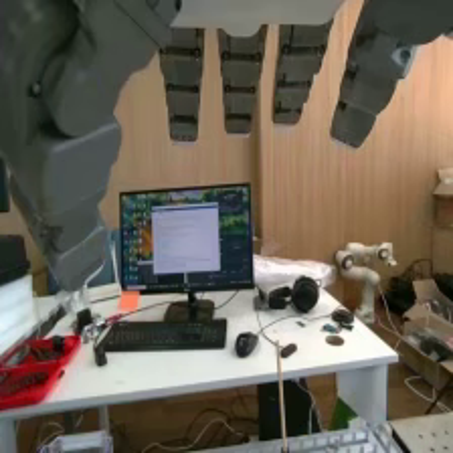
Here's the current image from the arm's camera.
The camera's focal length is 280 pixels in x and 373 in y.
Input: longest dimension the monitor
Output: 0.530 m
